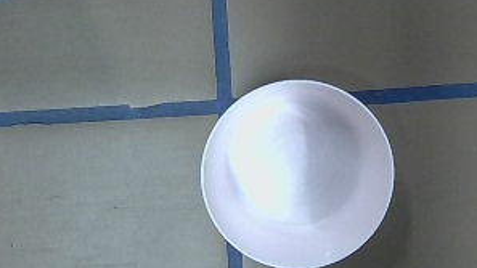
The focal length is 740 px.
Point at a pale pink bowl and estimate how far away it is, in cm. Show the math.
Position in the image: (297, 174)
Endpoints: (201, 175), (394, 175)
Apparent size = 394 - 201 = 193 px
Actual size ≈ 11.9 cm
Distance = focal length × actual size / apparent size = 740 × 11.9 / 193 = 45.6 cm
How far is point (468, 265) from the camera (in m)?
0.51
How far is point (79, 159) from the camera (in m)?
0.50
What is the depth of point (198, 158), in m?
0.50
